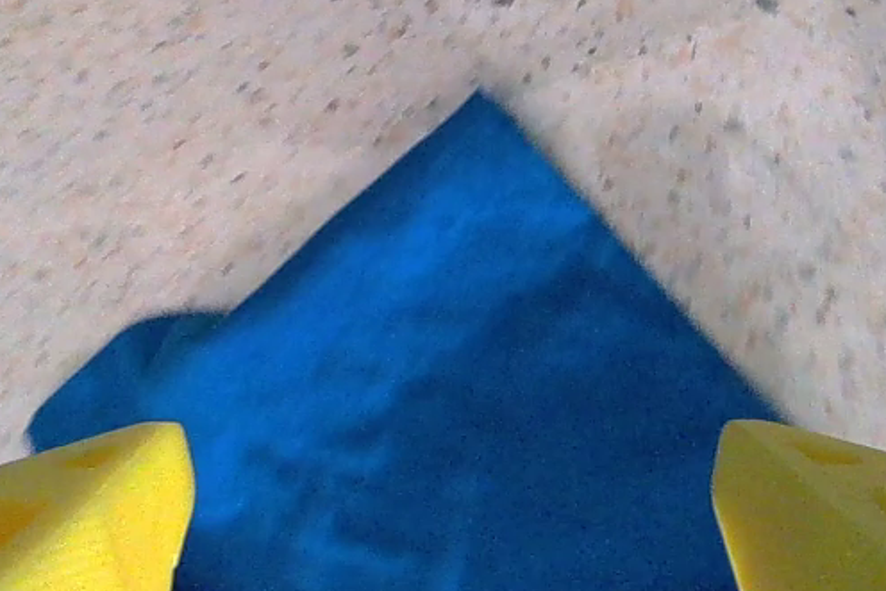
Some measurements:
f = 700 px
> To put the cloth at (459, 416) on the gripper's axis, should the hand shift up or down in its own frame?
Down.
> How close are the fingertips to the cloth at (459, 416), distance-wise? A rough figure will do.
8 cm.
